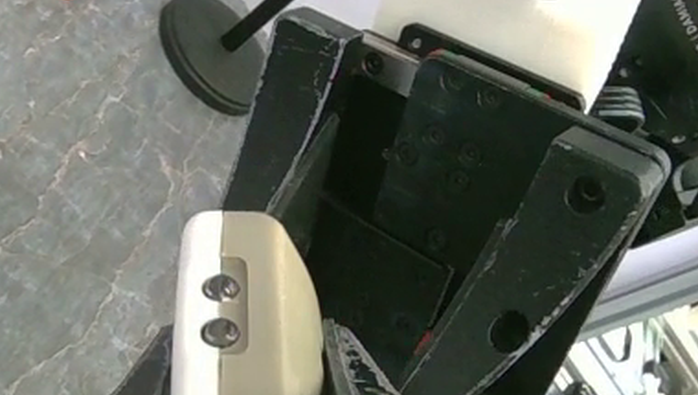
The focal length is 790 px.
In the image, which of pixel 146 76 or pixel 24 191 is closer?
pixel 24 191

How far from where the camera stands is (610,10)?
18.2cm

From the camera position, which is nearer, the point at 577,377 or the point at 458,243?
the point at 458,243

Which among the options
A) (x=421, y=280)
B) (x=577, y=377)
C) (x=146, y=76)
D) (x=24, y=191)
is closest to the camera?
(x=421, y=280)

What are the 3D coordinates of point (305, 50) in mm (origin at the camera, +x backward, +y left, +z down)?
(-194, 11, -36)

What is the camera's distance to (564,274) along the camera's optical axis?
171 mm

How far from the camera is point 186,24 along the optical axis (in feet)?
2.134

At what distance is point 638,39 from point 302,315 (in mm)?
164

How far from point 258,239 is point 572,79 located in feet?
0.335

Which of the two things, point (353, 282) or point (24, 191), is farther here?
point (24, 191)

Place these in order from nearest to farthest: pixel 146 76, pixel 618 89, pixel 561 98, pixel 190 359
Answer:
pixel 190 359
pixel 561 98
pixel 618 89
pixel 146 76

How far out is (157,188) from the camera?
558 millimetres

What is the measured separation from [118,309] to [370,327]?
0.991 ft

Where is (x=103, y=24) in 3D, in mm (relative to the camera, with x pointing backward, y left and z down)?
(-591, 186, -131)

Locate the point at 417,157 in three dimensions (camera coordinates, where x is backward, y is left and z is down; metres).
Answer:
(-0.201, -0.017, -0.010)

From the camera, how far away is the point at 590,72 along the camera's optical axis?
18.8 centimetres

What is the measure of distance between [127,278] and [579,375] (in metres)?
0.652

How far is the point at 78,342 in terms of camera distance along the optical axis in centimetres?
44.7

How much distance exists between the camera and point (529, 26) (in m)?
0.191

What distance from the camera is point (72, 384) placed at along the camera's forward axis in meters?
0.432

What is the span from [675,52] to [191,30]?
19.09 inches

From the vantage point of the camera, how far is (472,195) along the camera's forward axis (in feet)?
0.646

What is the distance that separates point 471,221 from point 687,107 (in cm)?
8.1
